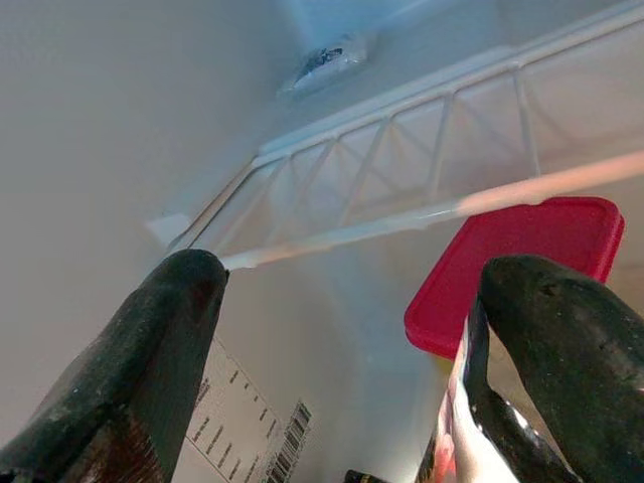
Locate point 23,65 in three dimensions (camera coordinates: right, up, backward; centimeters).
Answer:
(-11.0, 6.4, -15.0)

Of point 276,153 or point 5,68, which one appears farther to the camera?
point 276,153

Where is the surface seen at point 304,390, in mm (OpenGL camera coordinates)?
(-11, -95, -253)

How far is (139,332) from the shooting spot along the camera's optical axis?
0.065 m

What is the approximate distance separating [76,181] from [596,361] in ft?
0.571

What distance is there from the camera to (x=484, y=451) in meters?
0.068

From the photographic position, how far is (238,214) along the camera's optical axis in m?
0.183

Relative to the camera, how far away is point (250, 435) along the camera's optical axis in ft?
0.691

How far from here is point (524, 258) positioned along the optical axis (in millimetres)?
88

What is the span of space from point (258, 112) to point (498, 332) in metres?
0.213

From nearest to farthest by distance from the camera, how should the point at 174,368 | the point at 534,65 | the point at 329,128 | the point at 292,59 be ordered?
the point at 174,368, the point at 534,65, the point at 329,128, the point at 292,59

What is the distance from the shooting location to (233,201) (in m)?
0.194

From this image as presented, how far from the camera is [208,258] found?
0.093 meters

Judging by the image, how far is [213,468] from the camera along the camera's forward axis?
189mm

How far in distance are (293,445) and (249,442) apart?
0.037 metres

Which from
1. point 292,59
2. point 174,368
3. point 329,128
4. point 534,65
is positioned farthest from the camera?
point 292,59

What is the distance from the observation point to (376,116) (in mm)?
182

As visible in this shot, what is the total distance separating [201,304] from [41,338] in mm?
96

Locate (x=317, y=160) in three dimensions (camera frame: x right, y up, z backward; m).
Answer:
(-0.002, 0.036, -0.190)

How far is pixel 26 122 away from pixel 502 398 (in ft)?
0.572

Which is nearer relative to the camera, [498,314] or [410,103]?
[498,314]

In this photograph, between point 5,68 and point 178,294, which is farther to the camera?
point 5,68

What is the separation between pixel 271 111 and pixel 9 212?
0.508 feet
